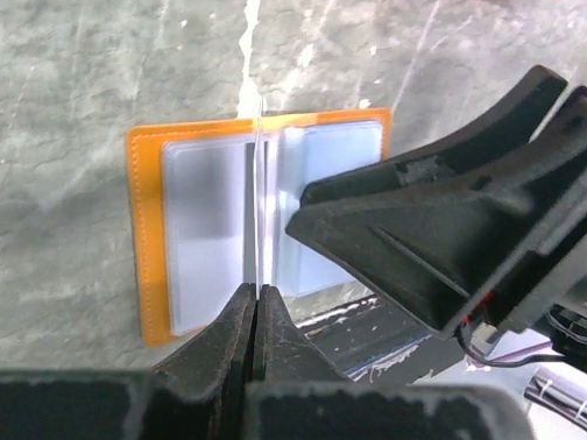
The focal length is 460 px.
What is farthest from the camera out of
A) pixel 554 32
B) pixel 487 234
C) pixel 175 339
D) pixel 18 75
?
pixel 554 32

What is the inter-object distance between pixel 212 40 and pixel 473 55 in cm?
20.8

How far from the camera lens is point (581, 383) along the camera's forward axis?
711 mm

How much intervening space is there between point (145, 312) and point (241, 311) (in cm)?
11.2

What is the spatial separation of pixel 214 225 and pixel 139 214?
0.039m

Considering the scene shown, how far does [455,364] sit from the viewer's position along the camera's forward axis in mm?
482

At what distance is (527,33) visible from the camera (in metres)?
0.360

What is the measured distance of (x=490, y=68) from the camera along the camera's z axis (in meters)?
0.342

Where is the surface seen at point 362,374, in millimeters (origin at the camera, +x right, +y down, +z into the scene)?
(54, 120, 353)

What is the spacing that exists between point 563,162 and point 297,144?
0.116 meters

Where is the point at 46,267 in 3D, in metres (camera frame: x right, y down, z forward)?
(-0.096, 0.018, 0.173)

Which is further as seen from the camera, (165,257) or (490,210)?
(165,257)

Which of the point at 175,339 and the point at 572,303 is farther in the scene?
the point at 175,339

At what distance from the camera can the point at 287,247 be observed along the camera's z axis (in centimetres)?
23.8

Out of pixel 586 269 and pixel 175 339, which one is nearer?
pixel 586 269

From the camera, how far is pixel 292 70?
222mm

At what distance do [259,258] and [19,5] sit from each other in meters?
0.148

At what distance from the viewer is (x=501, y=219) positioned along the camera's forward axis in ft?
0.553

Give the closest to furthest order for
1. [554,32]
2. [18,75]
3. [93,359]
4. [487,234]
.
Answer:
[18,75], [487,234], [93,359], [554,32]

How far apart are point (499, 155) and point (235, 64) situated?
121mm

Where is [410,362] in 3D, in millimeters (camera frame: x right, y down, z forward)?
(104, 127, 403)

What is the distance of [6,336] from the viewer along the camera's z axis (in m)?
0.171

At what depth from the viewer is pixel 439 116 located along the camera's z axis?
1.043 ft
